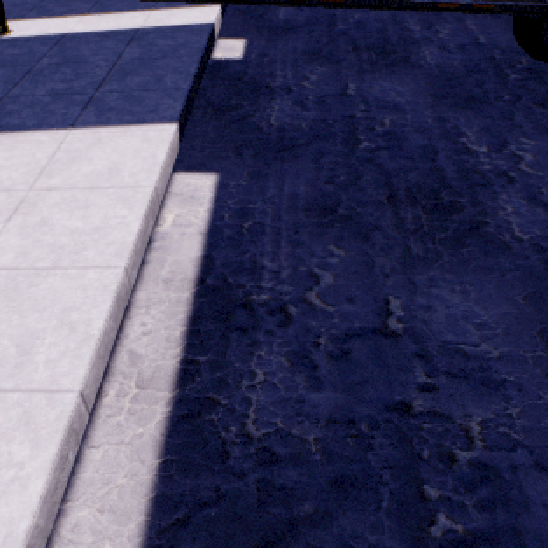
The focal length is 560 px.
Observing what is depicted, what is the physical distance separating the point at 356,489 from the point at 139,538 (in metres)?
1.36

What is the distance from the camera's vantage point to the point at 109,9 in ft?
34.8

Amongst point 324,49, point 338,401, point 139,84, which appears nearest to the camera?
point 338,401

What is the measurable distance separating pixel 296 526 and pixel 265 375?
1190 mm

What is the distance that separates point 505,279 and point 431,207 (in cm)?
126

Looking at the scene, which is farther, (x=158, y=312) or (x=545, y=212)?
(x=545, y=212)

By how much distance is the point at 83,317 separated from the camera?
12.7ft

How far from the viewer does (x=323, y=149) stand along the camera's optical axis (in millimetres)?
7115

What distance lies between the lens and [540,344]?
14.9 feet

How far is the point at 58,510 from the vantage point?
3.24 meters

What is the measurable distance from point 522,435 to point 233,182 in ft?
13.0

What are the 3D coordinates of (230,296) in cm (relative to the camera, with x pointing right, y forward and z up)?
(-40, 486, -21)

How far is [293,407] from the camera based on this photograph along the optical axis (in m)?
3.95

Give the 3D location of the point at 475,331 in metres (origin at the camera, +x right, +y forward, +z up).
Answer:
(1.61, 4.64, -0.49)

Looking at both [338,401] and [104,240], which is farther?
[104,240]

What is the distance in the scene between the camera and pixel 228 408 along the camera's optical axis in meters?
3.91

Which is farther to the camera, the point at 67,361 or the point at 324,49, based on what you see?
the point at 324,49

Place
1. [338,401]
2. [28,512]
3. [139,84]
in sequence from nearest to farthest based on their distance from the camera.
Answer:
[28,512], [338,401], [139,84]

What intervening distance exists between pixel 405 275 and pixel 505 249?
1.11 meters

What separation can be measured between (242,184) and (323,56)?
4.48m

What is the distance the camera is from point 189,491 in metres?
3.39

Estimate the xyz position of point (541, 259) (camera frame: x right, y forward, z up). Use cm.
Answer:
(247, 544, 11)

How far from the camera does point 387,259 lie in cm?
536
